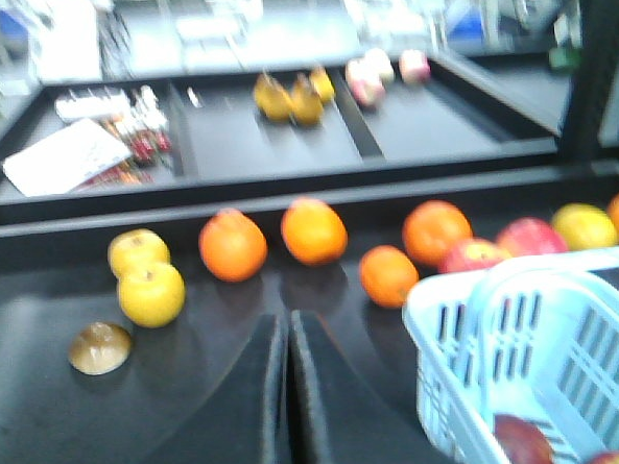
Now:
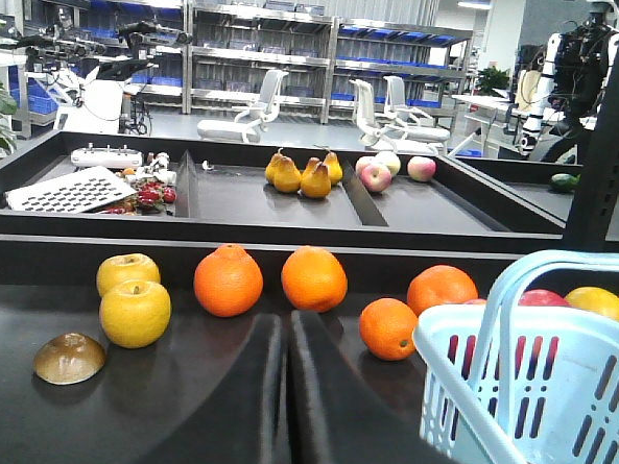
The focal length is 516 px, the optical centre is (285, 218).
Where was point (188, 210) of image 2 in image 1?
[184, 165]
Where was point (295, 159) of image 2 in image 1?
[282, 79]
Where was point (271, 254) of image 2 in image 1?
[270, 213]
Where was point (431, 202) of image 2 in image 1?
[427, 114]
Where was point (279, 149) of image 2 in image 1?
[264, 70]
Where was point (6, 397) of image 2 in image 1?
[51, 393]
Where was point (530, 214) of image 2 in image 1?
[527, 121]
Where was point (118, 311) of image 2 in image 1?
[135, 298]
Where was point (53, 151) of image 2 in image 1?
[38, 106]
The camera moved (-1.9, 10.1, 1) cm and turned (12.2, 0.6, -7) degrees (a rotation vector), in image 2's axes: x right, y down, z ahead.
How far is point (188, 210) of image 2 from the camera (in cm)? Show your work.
Same point in image 1: (184, 165)
Lens distortion: small
Without the rotation = (184, 165) rotated by (-12.2, -0.6, 7) degrees = (179, 263)
Shift in y = 263 − 210 = 53 px
Pixels from centre = 263 − 218 = 45 px
Depth = (focal length × move down − pixels from centre × move ahead) / shift = (516 × 10.1 − 45 × 1) / 53 = (5211.6 − 45) / 53 = 5166.6 / 53 = 97.5 cm
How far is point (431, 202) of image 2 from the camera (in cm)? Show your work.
Same point in image 1: (427, 114)
Lens distortion: small
Without the rotation = (427, 114) rotated by (-12.2, -0.6, 7) degrees = (424, 242)
Shift in y = 242 − 202 = 40 px
Pixels from centre = 242 − 218 = 24 px
Depth = (focal length × move down − pixels from centre × move ahead) / shift = (516 × 10.1 − 24 × 1) / 40 = (5211.6 − 24) / 40 = 5187.6 / 40 = 129.7 cm
